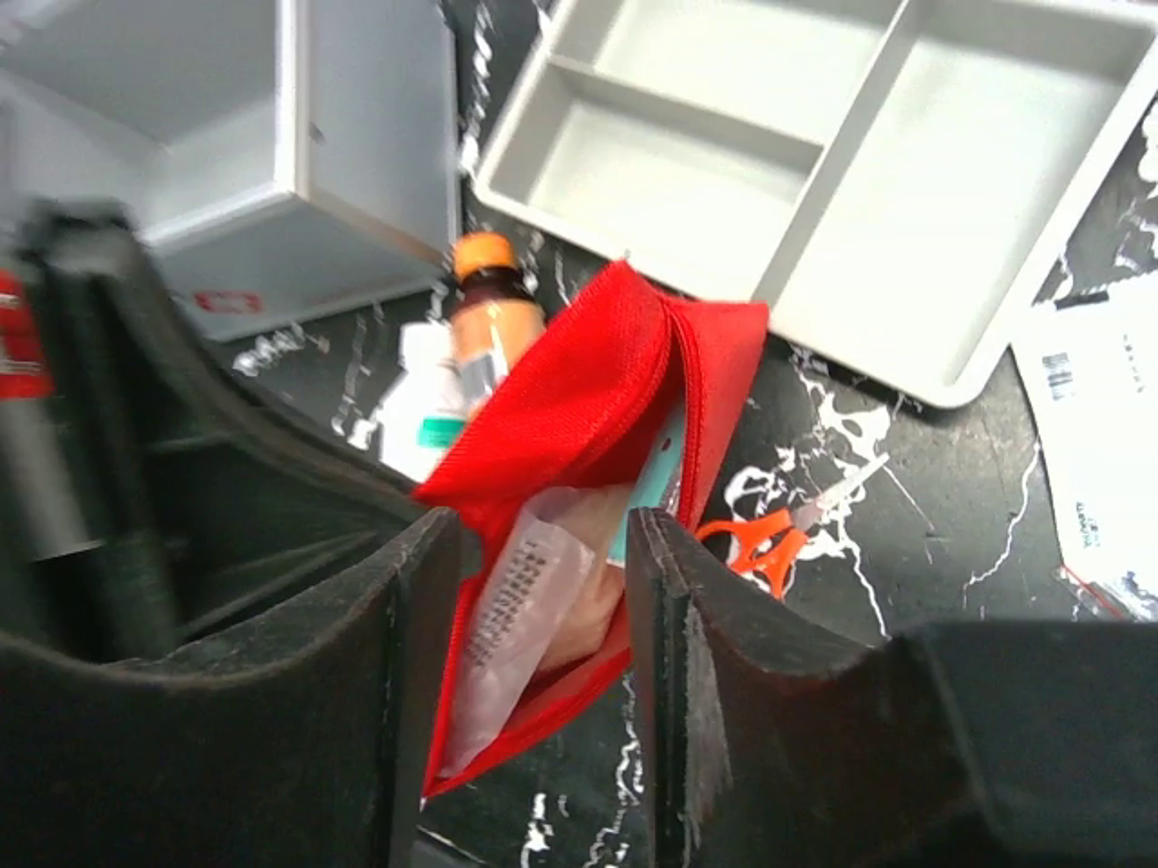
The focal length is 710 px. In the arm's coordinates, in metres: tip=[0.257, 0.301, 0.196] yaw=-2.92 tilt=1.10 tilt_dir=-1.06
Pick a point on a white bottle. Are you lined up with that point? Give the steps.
White bottle: pixel (427, 407)
Where the gripper would land if it went straight down: (748, 531)
Gap right in the image ≈ -0.135 m
Gap up in the image ≈ 0.058 m
Image right, in the arm's axes = (cos(yaw), sin(yaw)) = (cos(-2.92), sin(-2.92)) = (-0.976, -0.220)
Image up, in the arm's axes = (-sin(yaw), cos(yaw)) = (0.220, -0.976)
Move = gap right · image right + gap up · image up = -0.135 · (-0.976, -0.220) + 0.058 · (0.220, -0.976) = (0.145, -0.027) m
Goal = tip + move = (0.257, 0.301) + (0.145, -0.027) = (0.402, 0.274) m
Distance to move = √(0.145² + (-0.027)²) = 0.147 m
Lined up (within 0.02 m)? 0.147 ≥ 0.02, so no
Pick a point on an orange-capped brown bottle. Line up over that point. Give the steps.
Orange-capped brown bottle: pixel (480, 299)
Where the gripper would land if it went straight down: (748, 531)
Gap right in the image ≈ -0.106 m
Gap up in the image ≈ 0.105 m
Image right, in the arm's axes = (cos(yaw), sin(yaw)) = (cos(-2.92), sin(-2.92)) = (-0.976, -0.220)
Image up, in the arm's axes = (-sin(yaw), cos(yaw)) = (0.220, -0.976)
Move = gap right · image right + gap up · image up = -0.106 · (-0.976, -0.220) + 0.105 · (0.220, -0.976) = (0.127, -0.079) m
Goal = tip + move = (0.257, 0.301) + (0.127, -0.079) = (0.384, 0.222) m
Distance to move = √(0.127² + (-0.079)²) = 0.150 m
Lined up to begin with (within 0.02 m)? 0.150 ≥ 0.02, so no
